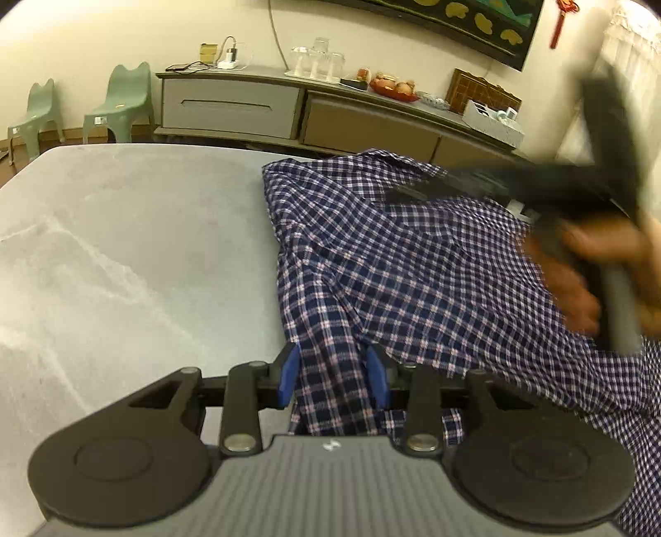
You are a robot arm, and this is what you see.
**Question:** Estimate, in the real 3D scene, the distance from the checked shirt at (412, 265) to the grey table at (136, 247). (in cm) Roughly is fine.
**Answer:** 24 centimeters

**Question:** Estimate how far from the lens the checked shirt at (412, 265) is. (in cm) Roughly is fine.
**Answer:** 26 centimeters

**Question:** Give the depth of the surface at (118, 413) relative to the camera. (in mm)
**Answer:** 61 millimeters

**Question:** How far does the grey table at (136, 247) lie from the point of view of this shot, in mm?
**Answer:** 217 millimeters

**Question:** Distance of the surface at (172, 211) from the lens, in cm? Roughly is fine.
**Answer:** 26 centimeters

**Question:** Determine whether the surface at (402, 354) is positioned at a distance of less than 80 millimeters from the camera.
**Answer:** no

